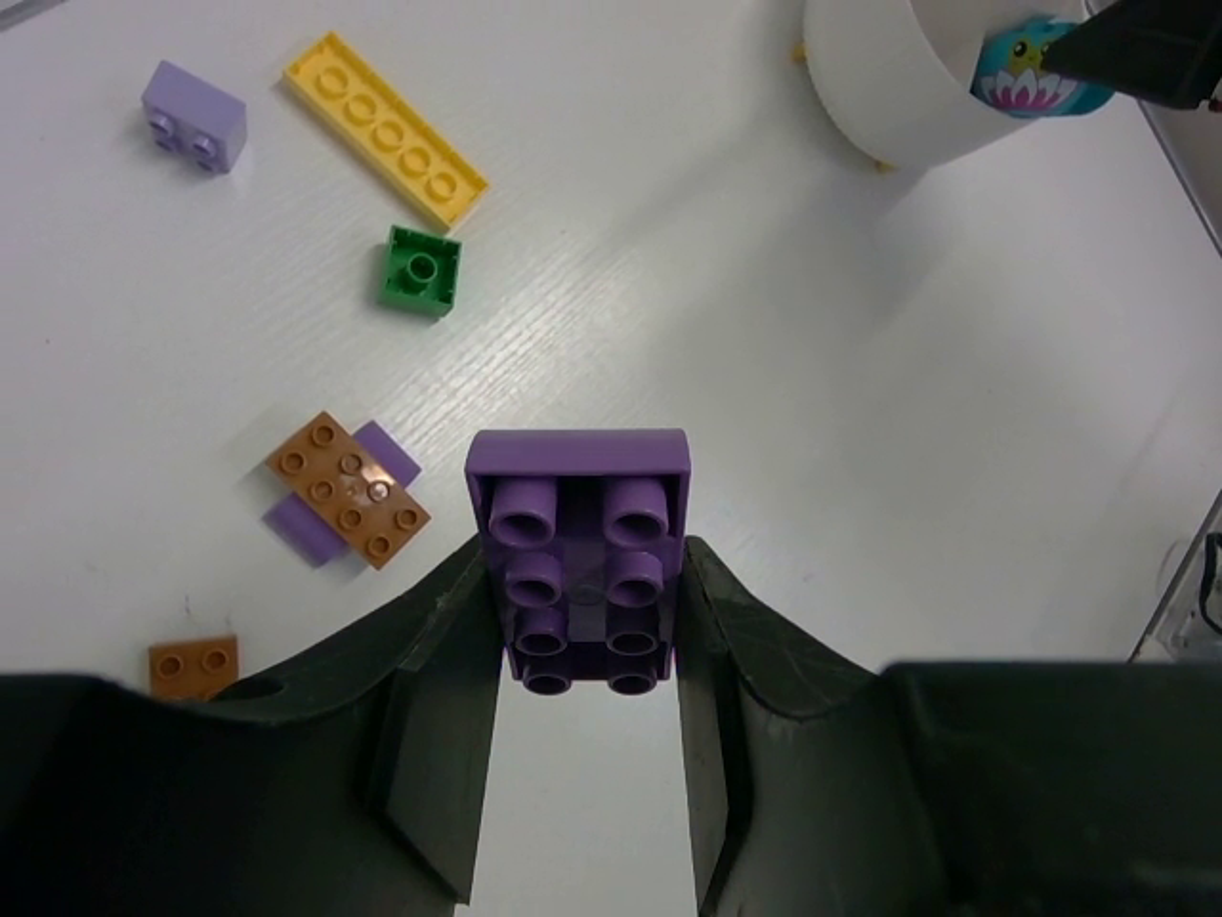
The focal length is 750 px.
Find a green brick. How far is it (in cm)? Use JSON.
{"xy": [422, 262], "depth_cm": 33.7}
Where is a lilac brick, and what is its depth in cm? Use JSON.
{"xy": [579, 507], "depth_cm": 11.3}
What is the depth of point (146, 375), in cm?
30.1
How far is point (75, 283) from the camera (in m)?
0.29
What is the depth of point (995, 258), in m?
0.52
